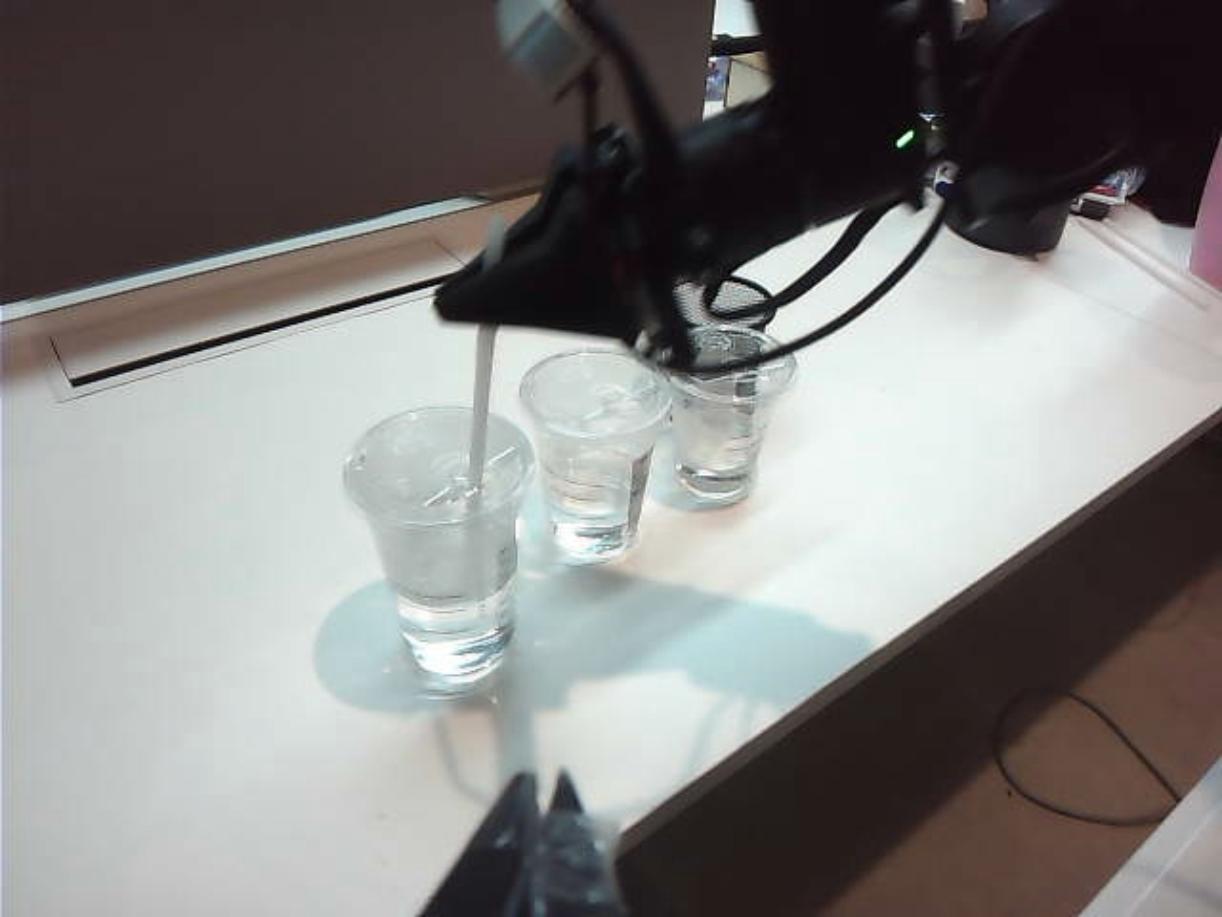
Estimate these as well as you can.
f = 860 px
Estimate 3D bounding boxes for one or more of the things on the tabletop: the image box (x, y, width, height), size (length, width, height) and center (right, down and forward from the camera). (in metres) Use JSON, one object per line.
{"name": "clear plastic cup", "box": [344, 407, 191, 283], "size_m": [0.088, 0.073, 0.151], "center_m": [-0.090, 0.058, 0.491]}

